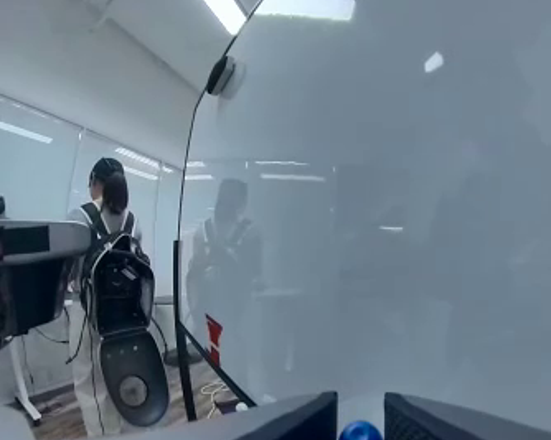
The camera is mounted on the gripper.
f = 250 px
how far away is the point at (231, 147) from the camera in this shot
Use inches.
20.3 inches
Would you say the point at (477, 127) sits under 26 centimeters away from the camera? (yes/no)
yes
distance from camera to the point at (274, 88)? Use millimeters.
377 millimeters
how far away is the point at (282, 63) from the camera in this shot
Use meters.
0.368 meters
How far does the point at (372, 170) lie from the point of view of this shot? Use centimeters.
18.0 centimeters
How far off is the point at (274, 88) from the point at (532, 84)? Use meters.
0.343 meters
